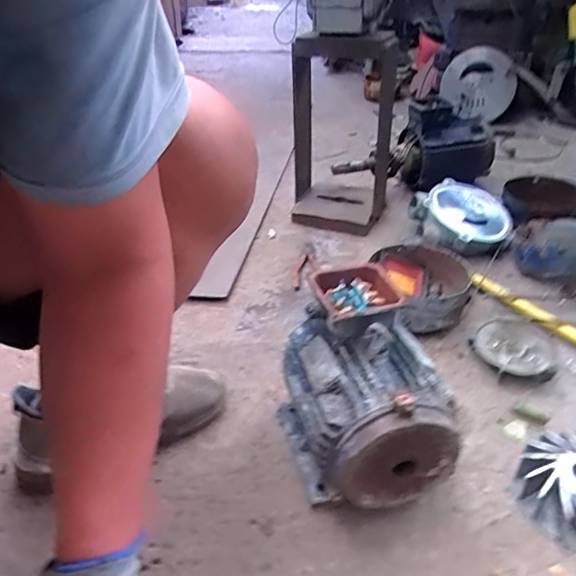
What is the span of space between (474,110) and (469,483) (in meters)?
1.73

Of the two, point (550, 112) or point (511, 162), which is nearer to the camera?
point (511, 162)

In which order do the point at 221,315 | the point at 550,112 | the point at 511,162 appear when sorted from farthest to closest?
the point at 550,112 → the point at 511,162 → the point at 221,315

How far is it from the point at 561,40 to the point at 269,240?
1.77m

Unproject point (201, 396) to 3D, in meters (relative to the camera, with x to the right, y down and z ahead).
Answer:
(-0.132, 0.166, 0.777)

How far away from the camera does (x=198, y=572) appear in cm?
60.8

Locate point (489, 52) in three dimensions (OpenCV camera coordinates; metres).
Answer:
(0.799, -0.934, 2.004)

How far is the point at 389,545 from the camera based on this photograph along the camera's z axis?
2.109ft

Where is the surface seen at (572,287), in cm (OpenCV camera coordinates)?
(59.9, -0.2, 107.1)

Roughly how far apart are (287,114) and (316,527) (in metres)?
1.02

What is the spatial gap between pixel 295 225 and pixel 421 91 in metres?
1.49

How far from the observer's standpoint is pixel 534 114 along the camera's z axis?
2.16m

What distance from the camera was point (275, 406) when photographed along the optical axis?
83.5 cm

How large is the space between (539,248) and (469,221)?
0.17 meters

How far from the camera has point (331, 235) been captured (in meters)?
1.34

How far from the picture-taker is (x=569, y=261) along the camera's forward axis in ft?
3.45

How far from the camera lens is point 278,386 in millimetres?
870

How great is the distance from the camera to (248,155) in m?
0.45

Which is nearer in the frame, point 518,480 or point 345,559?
point 345,559

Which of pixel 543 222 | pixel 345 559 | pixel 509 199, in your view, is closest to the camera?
pixel 345 559

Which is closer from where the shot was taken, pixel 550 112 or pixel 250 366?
pixel 250 366

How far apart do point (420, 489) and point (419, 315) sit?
1.151ft

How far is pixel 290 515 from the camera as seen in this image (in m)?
0.67
